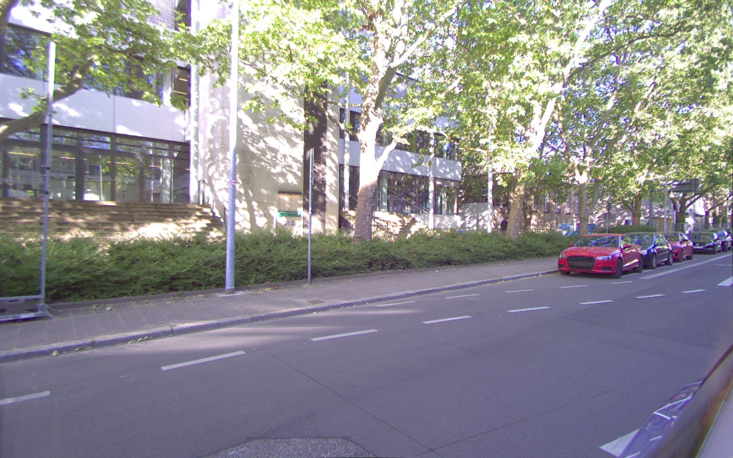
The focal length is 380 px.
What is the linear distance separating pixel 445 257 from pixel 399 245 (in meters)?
1.70

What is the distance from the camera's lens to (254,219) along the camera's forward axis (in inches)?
668

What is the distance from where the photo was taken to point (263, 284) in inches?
341

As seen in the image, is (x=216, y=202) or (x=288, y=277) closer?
(x=288, y=277)

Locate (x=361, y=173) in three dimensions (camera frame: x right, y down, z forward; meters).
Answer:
(-0.01, -1.48, 11.32)

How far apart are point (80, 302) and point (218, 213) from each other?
1031cm

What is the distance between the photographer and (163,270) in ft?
24.7

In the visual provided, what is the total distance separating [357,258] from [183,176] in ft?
49.8

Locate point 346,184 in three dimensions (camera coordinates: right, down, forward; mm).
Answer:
(-862, -2161, 21486)

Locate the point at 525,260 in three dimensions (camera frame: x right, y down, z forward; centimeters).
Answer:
(692, 145, 1600)

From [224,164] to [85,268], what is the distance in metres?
10.3

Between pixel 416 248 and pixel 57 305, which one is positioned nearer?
pixel 57 305

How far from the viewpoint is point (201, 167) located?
1717cm

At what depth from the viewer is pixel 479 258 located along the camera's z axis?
556 inches

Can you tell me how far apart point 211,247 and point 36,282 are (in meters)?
3.43

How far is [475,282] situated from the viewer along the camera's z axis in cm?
1058

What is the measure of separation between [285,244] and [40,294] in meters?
5.13

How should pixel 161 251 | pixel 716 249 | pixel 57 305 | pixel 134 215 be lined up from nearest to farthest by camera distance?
pixel 57 305 < pixel 161 251 < pixel 134 215 < pixel 716 249

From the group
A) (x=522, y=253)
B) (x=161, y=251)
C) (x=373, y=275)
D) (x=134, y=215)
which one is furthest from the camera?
(x=522, y=253)

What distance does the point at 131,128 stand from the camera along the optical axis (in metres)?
18.1

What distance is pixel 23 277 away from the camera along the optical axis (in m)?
6.20

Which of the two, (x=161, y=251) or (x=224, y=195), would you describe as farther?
(x=224, y=195)

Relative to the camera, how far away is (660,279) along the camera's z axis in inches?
446
